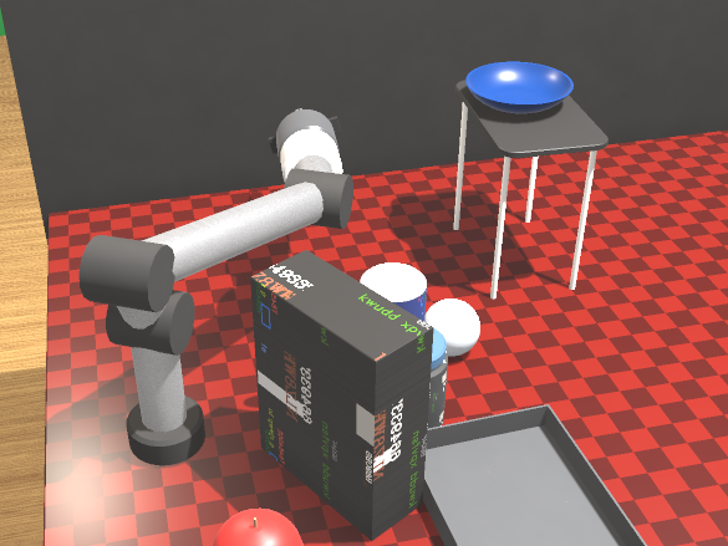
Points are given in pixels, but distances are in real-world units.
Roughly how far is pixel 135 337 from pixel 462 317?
0.39 meters

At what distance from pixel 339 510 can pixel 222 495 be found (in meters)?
0.12

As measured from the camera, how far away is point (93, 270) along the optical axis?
85.8 cm

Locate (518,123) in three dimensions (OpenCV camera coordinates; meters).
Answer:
(0.183, -0.178, 1.188)

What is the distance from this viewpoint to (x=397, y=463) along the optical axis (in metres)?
0.91

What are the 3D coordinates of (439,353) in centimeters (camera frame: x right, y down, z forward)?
(7.6, 8.1, 100.0)

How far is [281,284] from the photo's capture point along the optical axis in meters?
0.90

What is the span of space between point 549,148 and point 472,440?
0.34 meters

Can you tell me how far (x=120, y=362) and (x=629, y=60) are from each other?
0.90m

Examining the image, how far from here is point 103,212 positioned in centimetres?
143.0

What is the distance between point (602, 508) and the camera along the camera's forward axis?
97.1 cm

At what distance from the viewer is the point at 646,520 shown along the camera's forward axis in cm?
96.9

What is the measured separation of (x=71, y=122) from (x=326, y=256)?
406mm

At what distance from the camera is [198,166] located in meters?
1.45

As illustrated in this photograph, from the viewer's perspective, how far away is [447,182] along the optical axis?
1.51m

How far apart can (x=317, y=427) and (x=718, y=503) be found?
15.73 inches

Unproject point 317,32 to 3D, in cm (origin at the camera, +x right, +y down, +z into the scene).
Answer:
(-6.4, -33.7, 137.9)

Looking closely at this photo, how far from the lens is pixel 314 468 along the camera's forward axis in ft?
3.17
